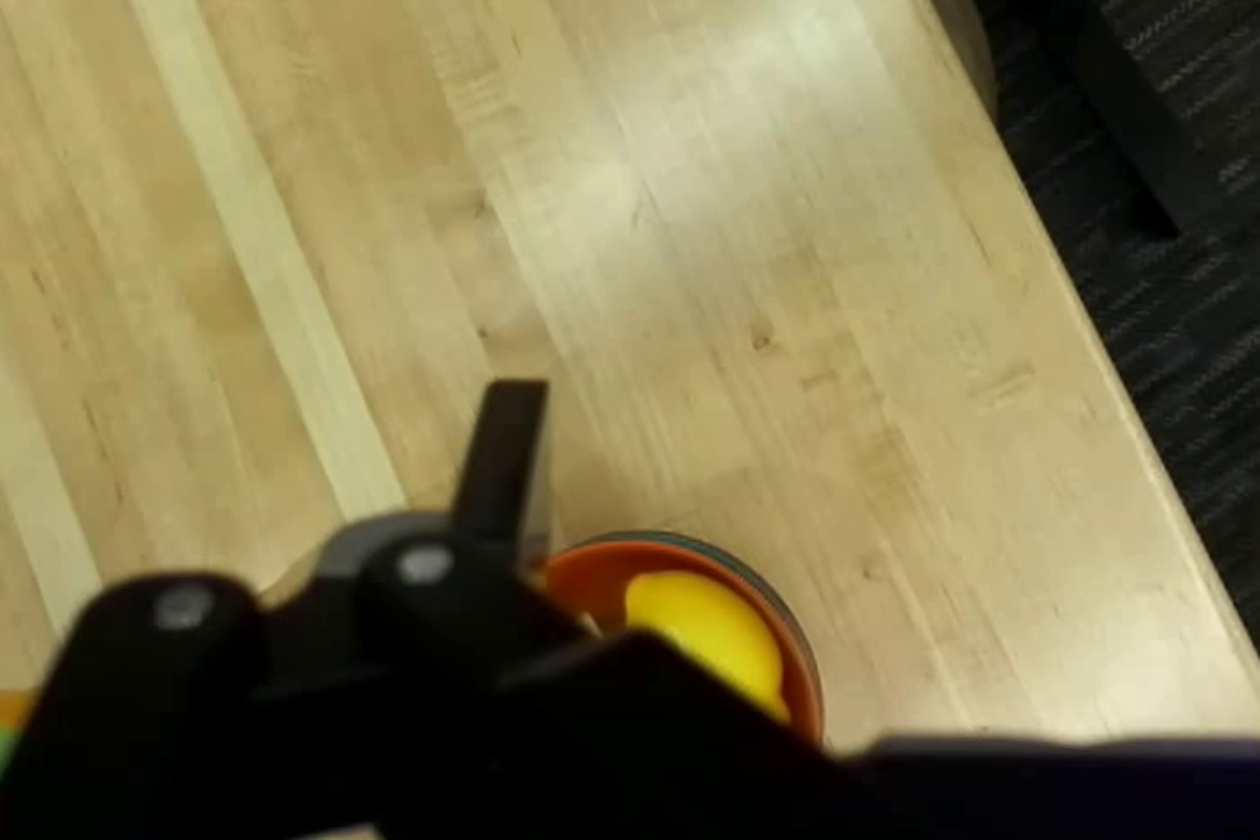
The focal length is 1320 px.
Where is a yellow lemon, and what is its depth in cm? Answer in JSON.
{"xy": [687, 607], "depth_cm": 43.1}
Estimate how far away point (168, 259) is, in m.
0.534
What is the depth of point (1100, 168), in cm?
141.6
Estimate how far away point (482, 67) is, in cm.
51.5
